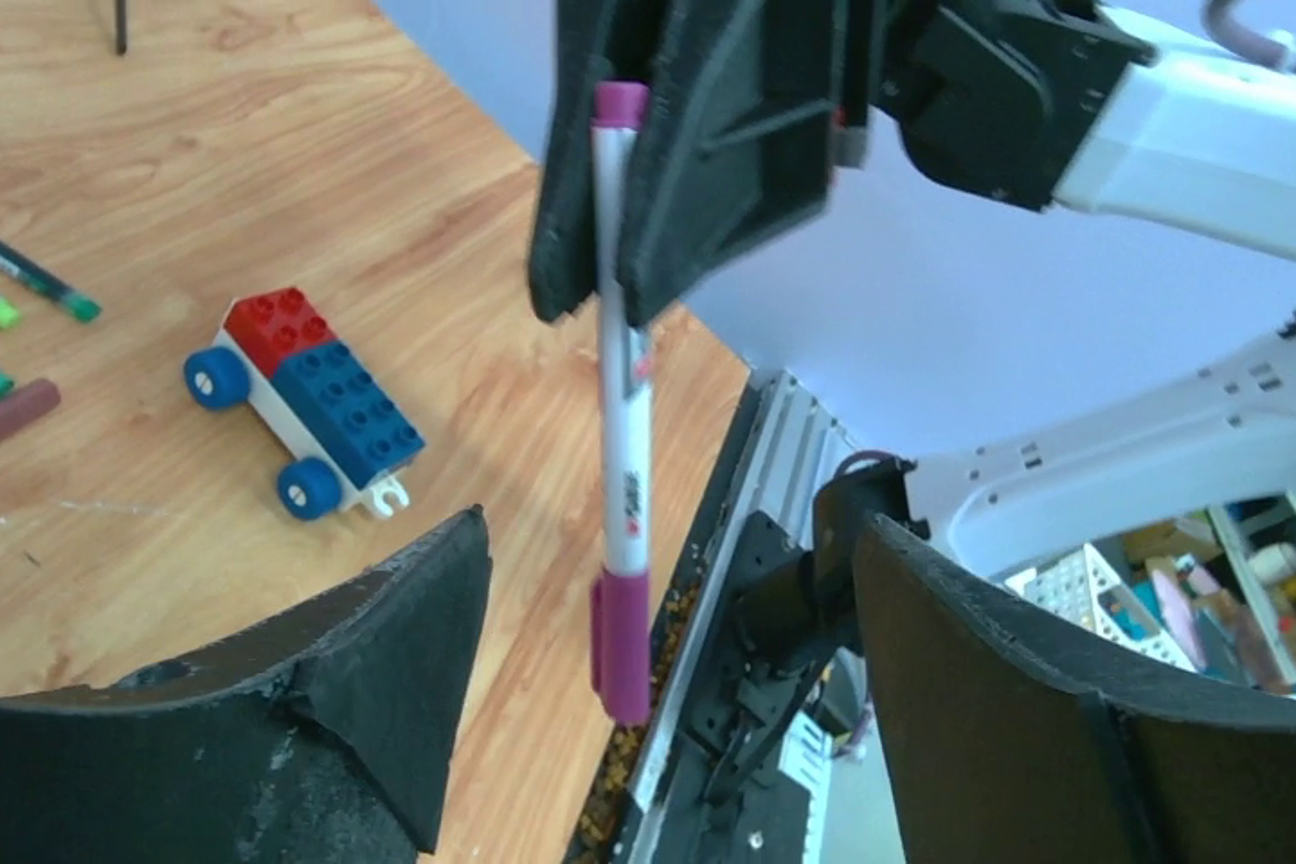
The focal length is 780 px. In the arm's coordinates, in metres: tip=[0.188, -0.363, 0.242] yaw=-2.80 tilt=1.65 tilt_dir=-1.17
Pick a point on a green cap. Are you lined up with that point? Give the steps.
Green cap: pixel (0, 314)
Going straight down, the gripper lands at: (275, 841)
Gap right in the image ~ -0.170 m
Gap up in the image ~ 0.153 m
Image right, in the arm's axes = (cos(yaw), sin(yaw)) = (cos(-2.80), sin(-2.80)) = (-0.942, -0.335)
Image up, in the arm's axes = (-sin(yaw), cos(yaw)) = (0.335, -0.942)
Move = gap right * image right + gap up * image up = -0.170 * (-0.942, -0.335) + 0.153 * (0.335, -0.942) = (0.211, -0.087) m
Goal = tip + move = (0.188, -0.363) + (0.211, -0.087) = (0.399, -0.450) m
Distance to move = sqrt(0.211**2 + (-0.087)**2) = 0.228 m
Lined up (within 0.02 m)? 0.228 >= 0.02, so no
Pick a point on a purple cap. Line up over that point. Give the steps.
Purple cap: pixel (620, 593)
Going straight down, the gripper lands at: (275, 841)
Gap right in the image ~ 0.008 m
Gap up in the image ~ 0.004 m
Image right, in the arm's axes = (cos(yaw), sin(yaw)) = (cos(-2.80), sin(-2.80)) = (-0.942, -0.335)
Image up, in the arm's axes = (-sin(yaw), cos(yaw)) = (0.335, -0.942)
Move = gap right * image right + gap up * image up = 0.008 * (-0.942, -0.335) + 0.004 * (0.335, -0.942) = (-0.006, -0.006) m
Goal = tip + move = (0.188, -0.363) + (-0.006, -0.006) = (0.182, -0.369) m
Distance to move = sqrt((-0.006)**2 + (-0.006)**2) = 0.008 m
Lined up before the move (within 0.02 m)? 0.008 < 0.02, so yes
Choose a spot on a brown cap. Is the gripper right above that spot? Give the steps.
Brown cap: pixel (33, 400)
Going straight down, the gripper lands at: (275, 841)
Gap right in the image ~ -0.142 m
Gap up in the image ~ 0.122 m
Image right, in the arm's axes = (cos(yaw), sin(yaw)) = (cos(-2.80), sin(-2.80)) = (-0.942, -0.335)
Image up, in the arm's axes = (-sin(yaw), cos(yaw)) = (0.335, -0.942)
Move = gap right * image right + gap up * image up = -0.142 * (-0.942, -0.335) + 0.122 * (0.335, -0.942) = (0.175, -0.067) m
Goal = tip + move = (0.188, -0.363) + (0.175, -0.067) = (0.363, -0.430) m
Distance to move = sqrt(0.175**2 + (-0.067)**2) = 0.187 m
Lined up (within 0.02 m)? 0.187 >= 0.02, so no
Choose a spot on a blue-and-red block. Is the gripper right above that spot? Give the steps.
Blue-and-red block: pixel (297, 351)
Going straight down, the gripper lands at: (275, 841)
Gap right in the image ~ -0.072 m (measured parallel to the ground, though from here the point appears right of the landing spot)
Gap up in the image ~ 0.172 m
Image right, in the arm's axes = (cos(yaw), sin(yaw)) = (cos(-2.80), sin(-2.80)) = (-0.942, -0.335)
Image up, in the arm's axes = (-sin(yaw), cos(yaw)) = (0.335, -0.942)
Move = gap right * image right + gap up * image up = -0.072 * (-0.942, -0.335) + 0.172 * (0.335, -0.942) = (0.125, -0.138) m
Goal = tip + move = (0.188, -0.363) + (0.125, -0.138) = (0.313, -0.501) m
Distance to move = sqrt(0.125**2 + (-0.138)**2) = 0.186 m
Lined up (within 0.02 m)? 0.186 >= 0.02, so no
